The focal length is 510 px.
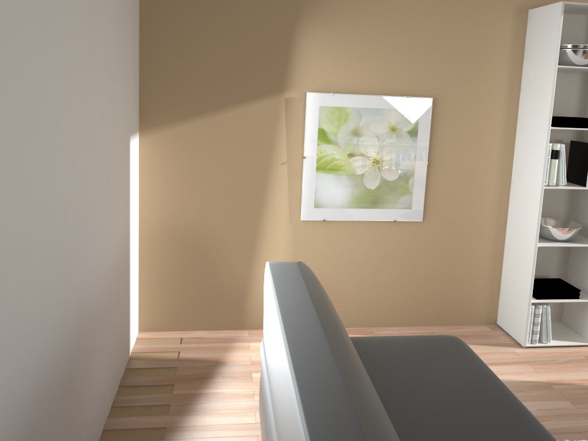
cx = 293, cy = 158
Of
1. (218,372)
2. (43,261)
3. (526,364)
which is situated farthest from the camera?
(526,364)

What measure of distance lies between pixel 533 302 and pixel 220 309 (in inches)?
78.6

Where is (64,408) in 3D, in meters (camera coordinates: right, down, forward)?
(-0.79, 0.86, 1.73)

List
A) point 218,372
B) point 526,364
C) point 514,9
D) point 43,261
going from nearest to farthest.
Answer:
point 43,261
point 218,372
point 526,364
point 514,9

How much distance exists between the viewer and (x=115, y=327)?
8.30 feet

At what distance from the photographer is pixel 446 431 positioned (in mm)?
1665

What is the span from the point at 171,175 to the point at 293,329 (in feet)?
5.87

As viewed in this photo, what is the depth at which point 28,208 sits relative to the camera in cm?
137

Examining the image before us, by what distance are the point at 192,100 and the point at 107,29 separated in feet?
2.98

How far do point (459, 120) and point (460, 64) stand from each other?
14.1 inches

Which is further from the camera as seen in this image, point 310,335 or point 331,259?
point 331,259

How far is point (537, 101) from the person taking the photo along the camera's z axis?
3.14m

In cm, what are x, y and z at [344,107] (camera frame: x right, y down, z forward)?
(32, -32, 316)

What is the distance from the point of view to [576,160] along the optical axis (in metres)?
3.26

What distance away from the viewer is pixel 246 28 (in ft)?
10.0

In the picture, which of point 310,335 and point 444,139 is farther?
point 444,139

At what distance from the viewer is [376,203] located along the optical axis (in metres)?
3.29

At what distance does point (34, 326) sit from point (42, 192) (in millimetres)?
378

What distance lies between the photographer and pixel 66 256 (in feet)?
5.60

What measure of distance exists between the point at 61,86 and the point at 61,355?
890 mm

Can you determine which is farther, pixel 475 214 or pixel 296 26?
pixel 475 214

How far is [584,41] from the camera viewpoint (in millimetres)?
3334

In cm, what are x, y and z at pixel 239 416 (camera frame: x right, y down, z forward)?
(-27, 125, 244)
